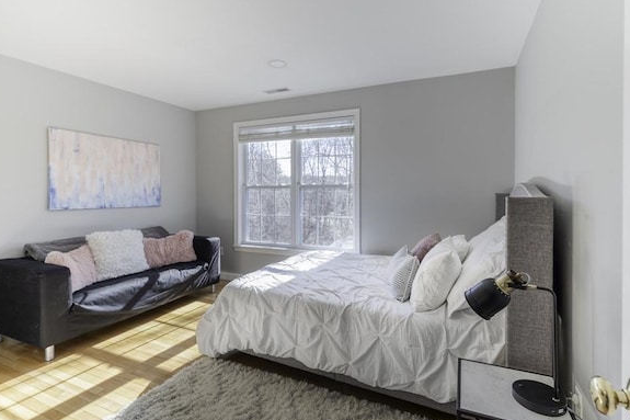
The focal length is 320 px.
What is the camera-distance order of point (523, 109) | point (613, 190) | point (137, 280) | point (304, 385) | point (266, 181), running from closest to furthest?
point (613, 190), point (304, 385), point (523, 109), point (137, 280), point (266, 181)

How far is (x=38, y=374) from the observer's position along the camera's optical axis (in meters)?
2.35

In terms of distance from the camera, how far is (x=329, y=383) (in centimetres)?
217

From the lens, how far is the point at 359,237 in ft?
12.4

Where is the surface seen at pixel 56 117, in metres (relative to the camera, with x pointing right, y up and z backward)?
(-2.54, 0.91, -3.31)

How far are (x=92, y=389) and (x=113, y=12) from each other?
249cm

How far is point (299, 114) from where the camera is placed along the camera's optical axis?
4.08 metres

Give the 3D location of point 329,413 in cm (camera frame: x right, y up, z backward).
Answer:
(8, -116, -183)

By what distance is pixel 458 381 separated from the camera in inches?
50.0

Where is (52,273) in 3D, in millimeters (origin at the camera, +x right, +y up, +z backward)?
(-1991, -484, -2532)

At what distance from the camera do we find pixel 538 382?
1.24 m

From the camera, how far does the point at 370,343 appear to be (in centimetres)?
186

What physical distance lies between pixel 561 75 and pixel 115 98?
4.21m

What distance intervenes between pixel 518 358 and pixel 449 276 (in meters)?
0.52

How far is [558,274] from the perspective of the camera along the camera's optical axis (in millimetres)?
1513

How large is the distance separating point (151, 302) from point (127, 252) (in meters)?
0.58

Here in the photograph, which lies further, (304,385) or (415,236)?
(415,236)

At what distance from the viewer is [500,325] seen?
161 cm

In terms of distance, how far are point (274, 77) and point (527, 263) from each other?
9.65ft

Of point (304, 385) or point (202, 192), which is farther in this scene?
point (202, 192)

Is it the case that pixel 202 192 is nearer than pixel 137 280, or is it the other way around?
pixel 137 280

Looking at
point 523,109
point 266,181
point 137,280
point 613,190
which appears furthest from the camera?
point 266,181

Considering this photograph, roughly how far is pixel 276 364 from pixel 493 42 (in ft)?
10.0
